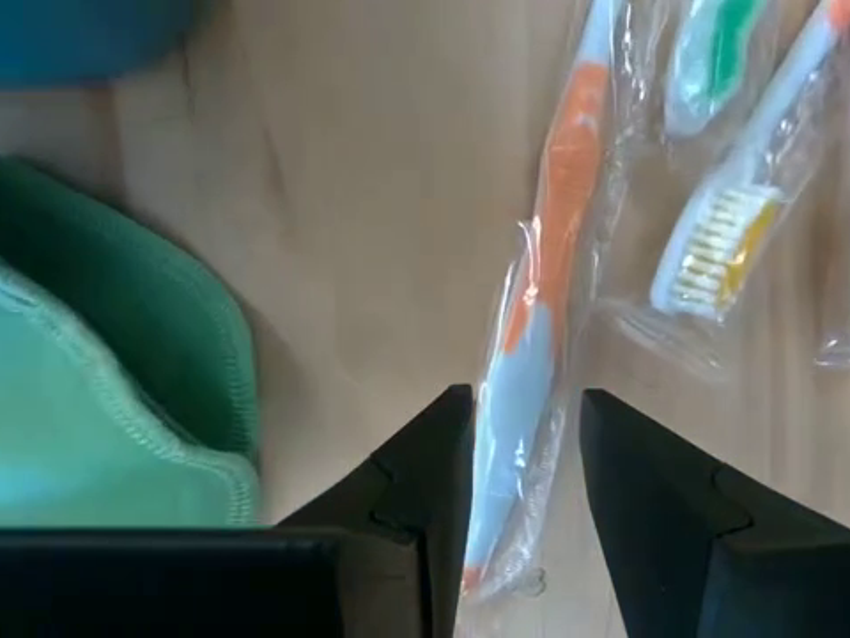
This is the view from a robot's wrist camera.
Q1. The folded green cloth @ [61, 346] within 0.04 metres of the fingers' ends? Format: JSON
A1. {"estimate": false}

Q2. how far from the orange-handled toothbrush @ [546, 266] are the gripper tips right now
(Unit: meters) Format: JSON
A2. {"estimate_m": 0.034}

